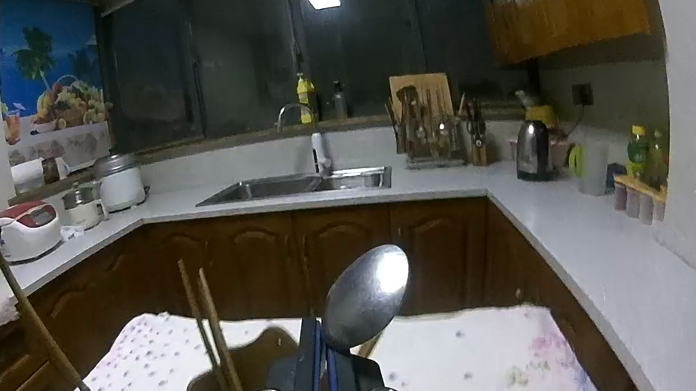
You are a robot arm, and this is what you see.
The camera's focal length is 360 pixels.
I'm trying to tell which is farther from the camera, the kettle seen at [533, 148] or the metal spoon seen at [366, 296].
The kettle.
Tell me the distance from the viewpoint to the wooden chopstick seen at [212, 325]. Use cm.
About 33.5 cm.
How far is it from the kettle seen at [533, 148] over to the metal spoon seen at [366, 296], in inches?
About 49.5 in.
